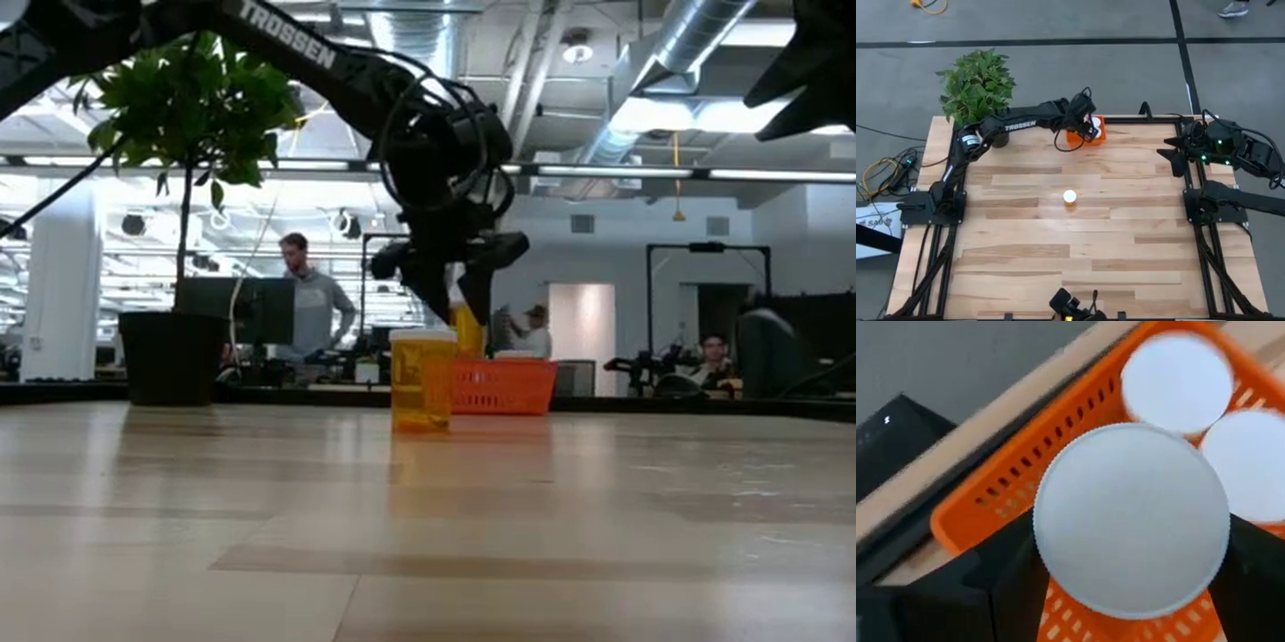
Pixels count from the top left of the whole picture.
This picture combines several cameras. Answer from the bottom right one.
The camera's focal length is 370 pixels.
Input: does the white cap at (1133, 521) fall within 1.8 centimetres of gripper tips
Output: no
